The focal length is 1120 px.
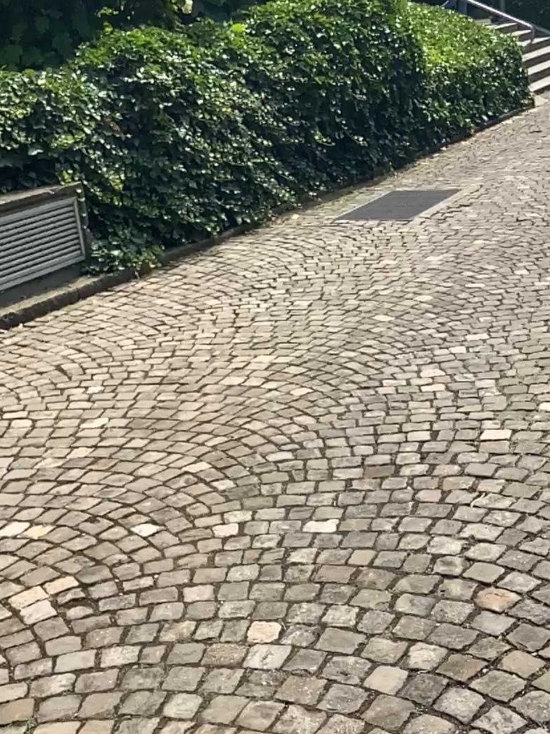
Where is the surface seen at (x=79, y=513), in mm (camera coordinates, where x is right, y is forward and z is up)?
(-629, 3618, -472)

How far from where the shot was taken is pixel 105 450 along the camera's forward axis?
4.21 metres

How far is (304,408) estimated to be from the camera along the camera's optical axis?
437 centimetres

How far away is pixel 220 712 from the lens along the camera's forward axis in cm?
246

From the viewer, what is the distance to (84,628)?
9.45 feet

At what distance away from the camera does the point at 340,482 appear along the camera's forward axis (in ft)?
11.8

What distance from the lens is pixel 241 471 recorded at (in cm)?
380

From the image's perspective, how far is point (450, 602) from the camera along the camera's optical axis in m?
2.79

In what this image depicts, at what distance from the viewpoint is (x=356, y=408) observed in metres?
4.27

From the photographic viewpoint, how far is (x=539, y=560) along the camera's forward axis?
294 cm
